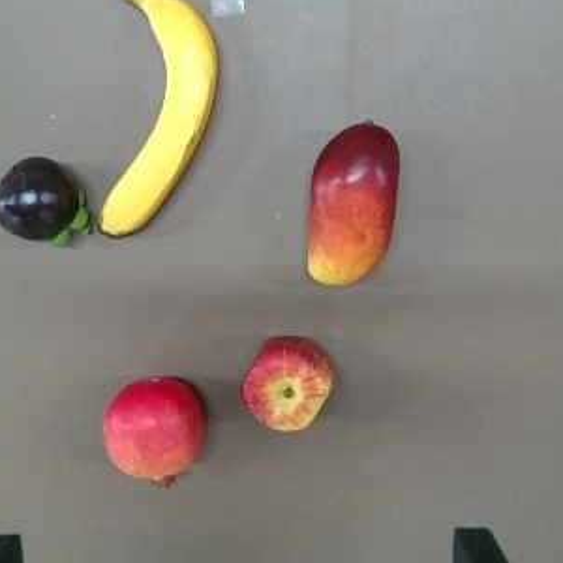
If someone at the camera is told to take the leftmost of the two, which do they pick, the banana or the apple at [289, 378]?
The banana.
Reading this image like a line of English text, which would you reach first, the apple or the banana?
The banana.
